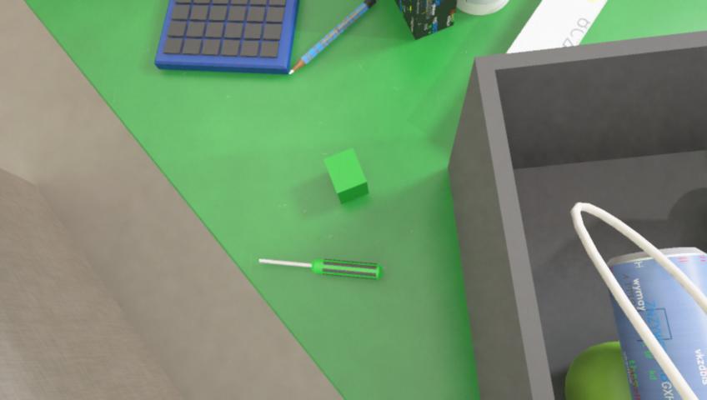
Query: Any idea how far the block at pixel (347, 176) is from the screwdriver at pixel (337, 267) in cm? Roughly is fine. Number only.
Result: 8
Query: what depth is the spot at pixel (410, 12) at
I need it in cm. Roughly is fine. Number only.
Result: 46
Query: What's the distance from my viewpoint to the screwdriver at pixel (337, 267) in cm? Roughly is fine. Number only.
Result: 41
